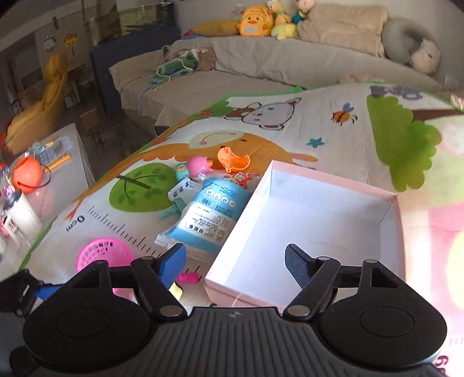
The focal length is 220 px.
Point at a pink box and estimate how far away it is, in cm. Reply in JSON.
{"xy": [347, 220], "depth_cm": 30.3}
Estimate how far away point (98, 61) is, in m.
1.482
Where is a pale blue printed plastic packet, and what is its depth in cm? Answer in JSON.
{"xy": [210, 217], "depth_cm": 25.5}
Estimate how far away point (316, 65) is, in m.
0.890
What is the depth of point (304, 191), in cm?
31.7
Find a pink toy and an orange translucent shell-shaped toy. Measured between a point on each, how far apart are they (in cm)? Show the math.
Pink toy: pixel (197, 164), depth ≈ 37.4 cm
Orange translucent shell-shaped toy: pixel (234, 164), depth ≈ 38.8 cm
Gap across the image ≈ 6.5 cm
Depth gap = 38.8 - 37.4 = 1.4 cm
Distance = sqrt(gap across the image^2 + depth gap^2) = sqrt(6.5^2 + 1.4^2) = 6.6 cm
